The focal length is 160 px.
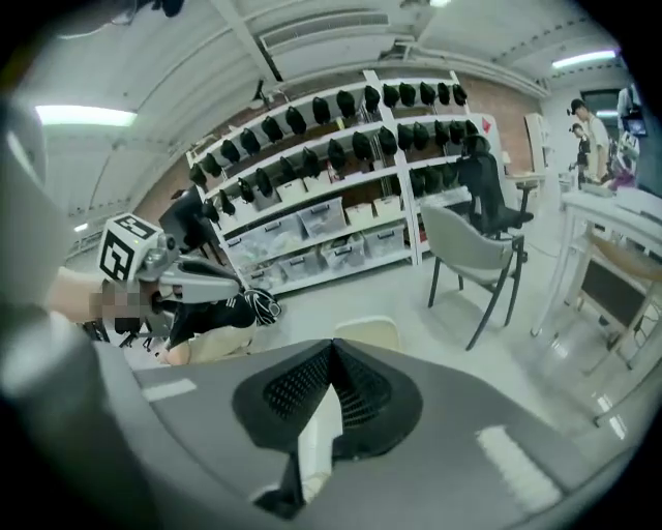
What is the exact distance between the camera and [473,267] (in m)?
0.529

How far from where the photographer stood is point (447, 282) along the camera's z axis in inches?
47.22

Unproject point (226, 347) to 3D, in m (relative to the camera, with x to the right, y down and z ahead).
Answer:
(-0.700, 0.550, 0.827)

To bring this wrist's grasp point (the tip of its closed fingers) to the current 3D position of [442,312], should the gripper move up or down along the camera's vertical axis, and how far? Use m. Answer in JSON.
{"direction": "down", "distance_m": 0.304}

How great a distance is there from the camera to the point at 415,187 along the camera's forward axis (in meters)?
1.270

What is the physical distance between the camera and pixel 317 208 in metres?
1.322

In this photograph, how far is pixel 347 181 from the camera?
50.90 inches

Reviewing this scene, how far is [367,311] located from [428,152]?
193.8 cm

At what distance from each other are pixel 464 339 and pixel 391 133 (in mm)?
1617

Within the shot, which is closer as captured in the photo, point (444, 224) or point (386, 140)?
point (444, 224)

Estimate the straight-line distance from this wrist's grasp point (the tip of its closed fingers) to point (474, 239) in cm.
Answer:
65.5

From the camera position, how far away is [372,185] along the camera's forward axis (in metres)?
1.823

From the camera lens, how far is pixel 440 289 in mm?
1167

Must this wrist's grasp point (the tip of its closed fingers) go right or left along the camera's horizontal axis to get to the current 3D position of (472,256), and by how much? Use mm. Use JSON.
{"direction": "right", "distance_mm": 565}

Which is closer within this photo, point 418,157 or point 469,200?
point 469,200

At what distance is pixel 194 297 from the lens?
0.460ft

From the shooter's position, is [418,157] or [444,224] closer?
[444,224]

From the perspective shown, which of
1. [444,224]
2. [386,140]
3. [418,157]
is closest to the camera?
[444,224]

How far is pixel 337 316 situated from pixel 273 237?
962mm

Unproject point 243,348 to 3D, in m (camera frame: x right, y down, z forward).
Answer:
(-0.738, 0.701, 1.086)

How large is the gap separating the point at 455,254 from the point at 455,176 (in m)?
1.247

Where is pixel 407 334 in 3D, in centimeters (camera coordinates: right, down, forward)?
(49.9, 48.8, 94.8)

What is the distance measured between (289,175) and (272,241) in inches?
25.63

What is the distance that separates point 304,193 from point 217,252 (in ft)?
5.274

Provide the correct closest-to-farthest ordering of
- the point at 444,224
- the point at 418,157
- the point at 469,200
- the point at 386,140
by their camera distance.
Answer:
the point at 444,224 < the point at 386,140 < the point at 469,200 < the point at 418,157

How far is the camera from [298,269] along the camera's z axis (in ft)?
5.561

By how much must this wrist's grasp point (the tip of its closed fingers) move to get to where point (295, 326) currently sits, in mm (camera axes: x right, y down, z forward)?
(-350, 543, 1276)
